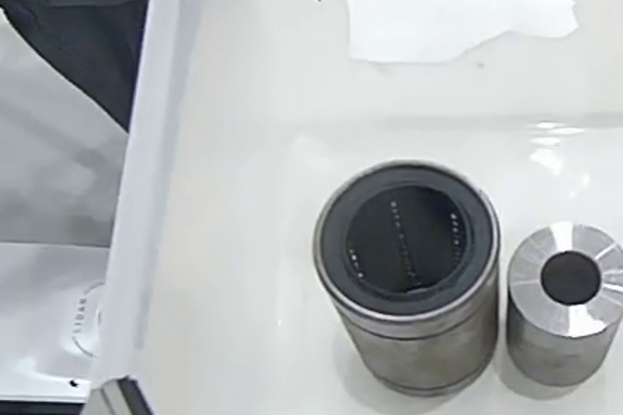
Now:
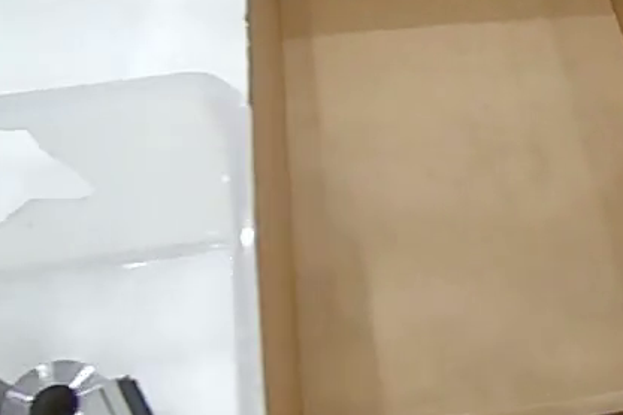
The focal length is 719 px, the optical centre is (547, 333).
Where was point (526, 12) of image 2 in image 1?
out of view
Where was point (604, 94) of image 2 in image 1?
out of view
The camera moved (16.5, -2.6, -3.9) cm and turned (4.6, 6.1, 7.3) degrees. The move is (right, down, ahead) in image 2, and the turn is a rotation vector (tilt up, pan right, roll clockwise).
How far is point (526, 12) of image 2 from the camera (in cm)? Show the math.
In image 1: out of view, so can't triangulate
Depth ~ 43.8 cm
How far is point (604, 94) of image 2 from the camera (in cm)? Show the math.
In image 1: out of view, so can't triangulate
Depth ~ 41.3 cm
